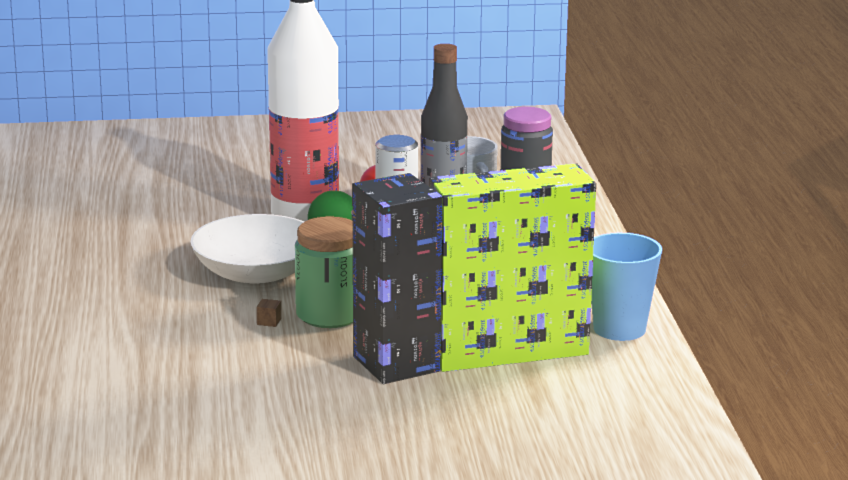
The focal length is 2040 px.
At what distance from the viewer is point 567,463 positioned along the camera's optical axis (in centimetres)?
206.2

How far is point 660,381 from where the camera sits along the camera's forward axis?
222.9 cm

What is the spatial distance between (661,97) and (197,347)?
280.7 cm

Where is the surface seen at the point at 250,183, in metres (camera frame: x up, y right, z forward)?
(0.076, -0.235, 2.755)

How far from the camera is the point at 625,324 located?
7.579 feet

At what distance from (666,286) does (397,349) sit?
1789mm

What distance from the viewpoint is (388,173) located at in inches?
99.20

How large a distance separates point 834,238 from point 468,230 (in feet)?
6.943

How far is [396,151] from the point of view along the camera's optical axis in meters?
2.506

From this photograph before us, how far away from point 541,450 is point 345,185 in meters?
0.760

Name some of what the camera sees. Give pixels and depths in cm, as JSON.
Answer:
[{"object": "jar", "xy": [324, 272], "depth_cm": 231.1}]

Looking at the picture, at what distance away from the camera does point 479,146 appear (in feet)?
8.905

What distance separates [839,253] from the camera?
13.384ft

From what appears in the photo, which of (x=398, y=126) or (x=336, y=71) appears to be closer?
(x=336, y=71)

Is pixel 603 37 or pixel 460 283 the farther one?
pixel 603 37

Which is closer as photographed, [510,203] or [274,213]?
[510,203]

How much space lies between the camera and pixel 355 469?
2047 mm

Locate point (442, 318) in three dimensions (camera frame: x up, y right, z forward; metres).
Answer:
(-0.086, 0.020, 2.220)
